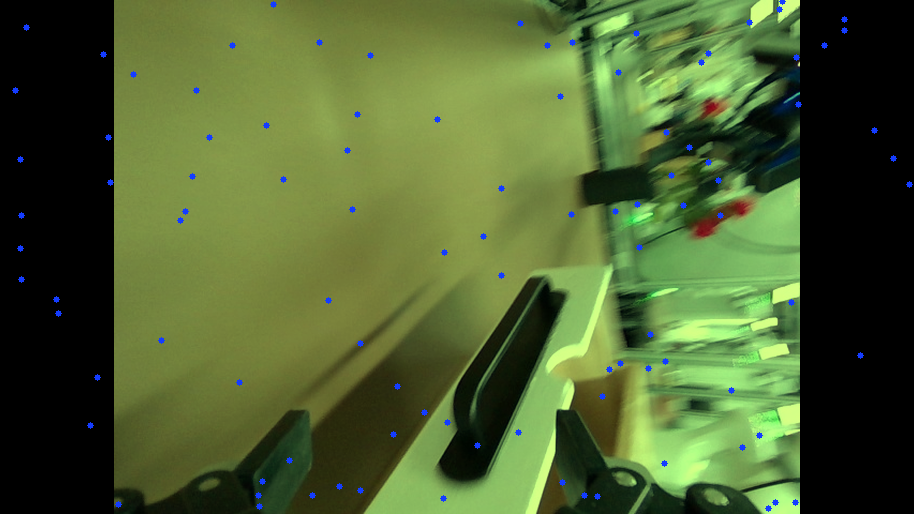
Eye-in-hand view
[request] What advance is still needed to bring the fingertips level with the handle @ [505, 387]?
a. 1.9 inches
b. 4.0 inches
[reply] b
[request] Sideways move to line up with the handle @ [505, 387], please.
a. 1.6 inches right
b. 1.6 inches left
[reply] a
